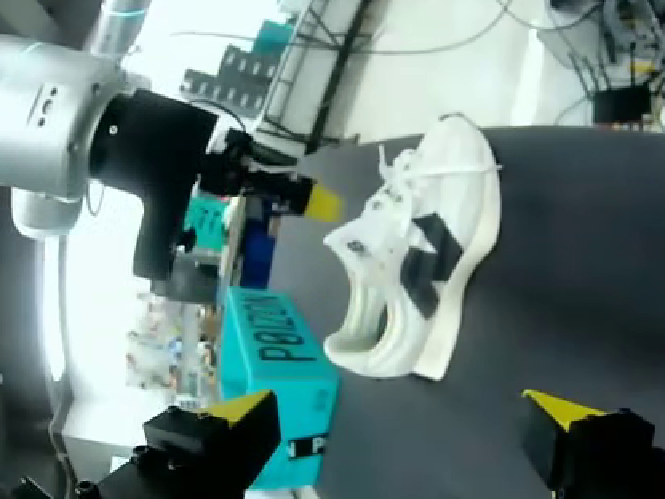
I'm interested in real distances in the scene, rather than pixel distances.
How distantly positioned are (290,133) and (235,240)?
1123 millimetres

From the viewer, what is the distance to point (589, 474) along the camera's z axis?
0.042 metres

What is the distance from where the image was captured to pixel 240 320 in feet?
2.176

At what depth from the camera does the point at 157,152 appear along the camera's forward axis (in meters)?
0.180

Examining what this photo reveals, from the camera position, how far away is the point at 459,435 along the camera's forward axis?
292 mm

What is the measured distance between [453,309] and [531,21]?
161.3 centimetres

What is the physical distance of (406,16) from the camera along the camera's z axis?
223.9 cm

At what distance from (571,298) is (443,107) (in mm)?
1671

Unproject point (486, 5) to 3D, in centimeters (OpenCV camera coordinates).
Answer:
(78.8, -143.6, 142.2)

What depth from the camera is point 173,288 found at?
8.721ft

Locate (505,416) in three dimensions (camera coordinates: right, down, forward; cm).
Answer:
(15.1, 15.2, 24.8)

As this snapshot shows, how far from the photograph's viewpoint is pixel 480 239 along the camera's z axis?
298 mm

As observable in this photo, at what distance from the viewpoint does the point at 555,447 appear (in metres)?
0.059

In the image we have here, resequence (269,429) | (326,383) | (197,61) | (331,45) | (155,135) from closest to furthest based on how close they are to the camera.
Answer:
1. (269,429)
2. (155,135)
3. (326,383)
4. (197,61)
5. (331,45)

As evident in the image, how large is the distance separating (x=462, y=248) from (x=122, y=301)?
3493 mm

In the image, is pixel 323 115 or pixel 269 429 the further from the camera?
pixel 323 115

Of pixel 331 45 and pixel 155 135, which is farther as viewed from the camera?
pixel 331 45

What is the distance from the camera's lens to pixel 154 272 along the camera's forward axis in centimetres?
19.3

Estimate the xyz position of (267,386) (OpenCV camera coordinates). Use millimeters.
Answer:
(-108, 209, 492)

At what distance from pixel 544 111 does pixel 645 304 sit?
3.775 ft

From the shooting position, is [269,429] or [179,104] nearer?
[269,429]

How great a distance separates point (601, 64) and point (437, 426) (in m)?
1.069

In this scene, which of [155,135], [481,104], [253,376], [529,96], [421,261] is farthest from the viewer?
[481,104]
